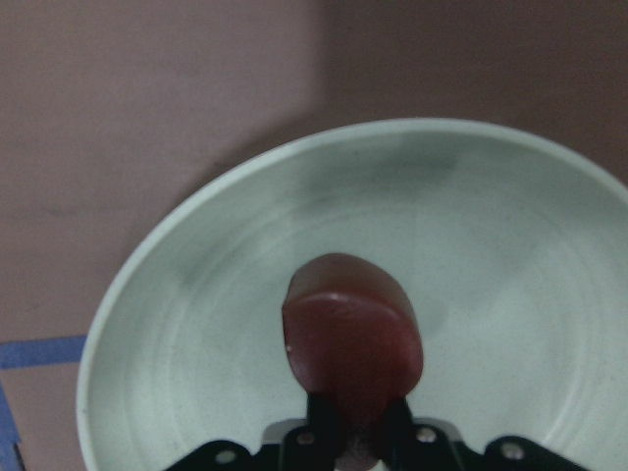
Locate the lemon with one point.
Not in frame
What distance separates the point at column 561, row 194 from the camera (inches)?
5.4 inches
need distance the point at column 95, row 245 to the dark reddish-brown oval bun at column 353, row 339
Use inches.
3.4 inches
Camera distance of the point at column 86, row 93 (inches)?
5.1 inches
